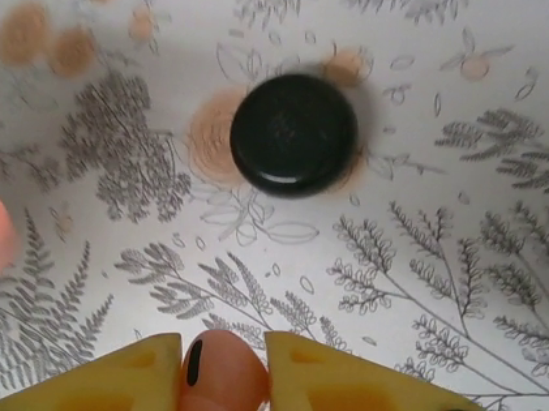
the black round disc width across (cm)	4.8
